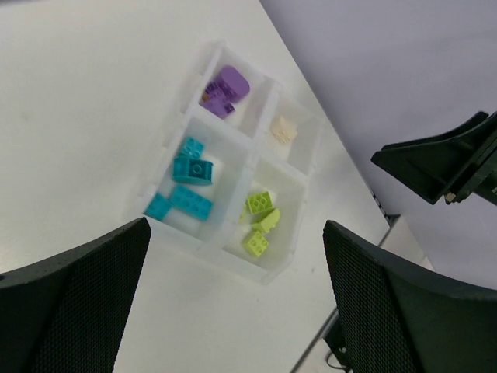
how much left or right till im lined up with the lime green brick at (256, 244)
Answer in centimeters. right: 1.9
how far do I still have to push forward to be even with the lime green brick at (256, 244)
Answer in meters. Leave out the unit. 0.172
